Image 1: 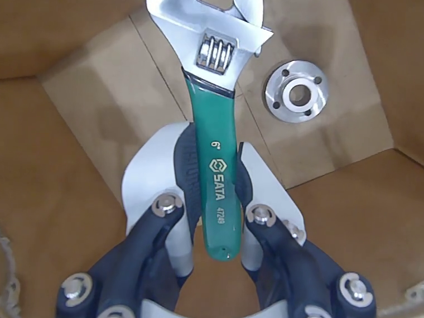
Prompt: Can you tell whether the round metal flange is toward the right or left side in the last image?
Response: Right

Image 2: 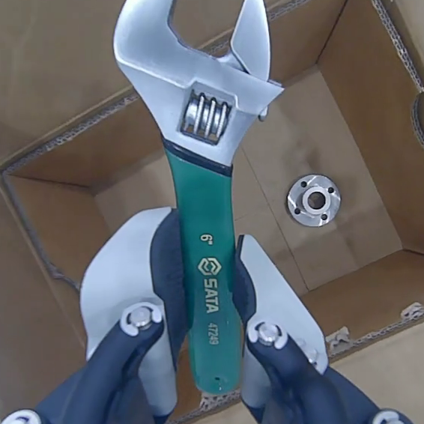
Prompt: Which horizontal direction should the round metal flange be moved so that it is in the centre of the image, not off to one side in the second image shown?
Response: Left

